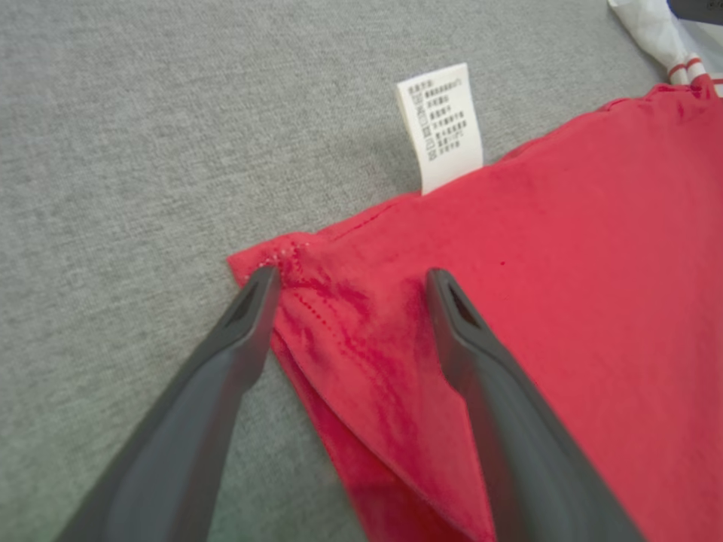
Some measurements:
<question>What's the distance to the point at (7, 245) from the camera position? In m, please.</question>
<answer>0.076 m</answer>
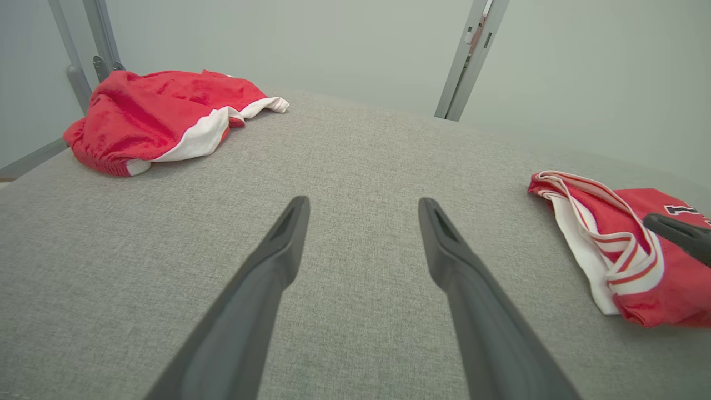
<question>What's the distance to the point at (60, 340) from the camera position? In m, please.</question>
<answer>0.147 m</answer>
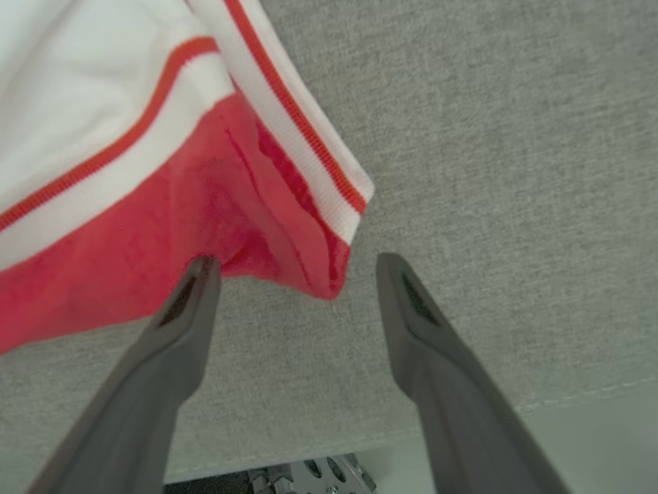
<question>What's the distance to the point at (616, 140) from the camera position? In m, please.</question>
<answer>0.123 m</answer>
